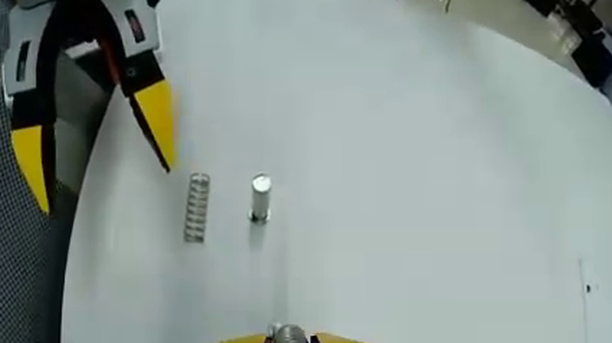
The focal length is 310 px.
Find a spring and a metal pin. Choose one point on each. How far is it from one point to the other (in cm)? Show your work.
Spring: pixel (200, 181), depth ≈ 23.8 cm
Metal pin: pixel (260, 210), depth ≈ 21.2 cm
Offset across the image ≈ 5.5 cm
Depth offset = 23.8 − 21.2 = 2.6 cm
Total distance = √(offset across the image² + depth offset²) = √(5.5² + 2.6²) = 6.1 cm
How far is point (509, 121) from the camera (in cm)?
31.6
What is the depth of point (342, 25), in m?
0.345
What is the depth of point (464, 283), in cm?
22.8
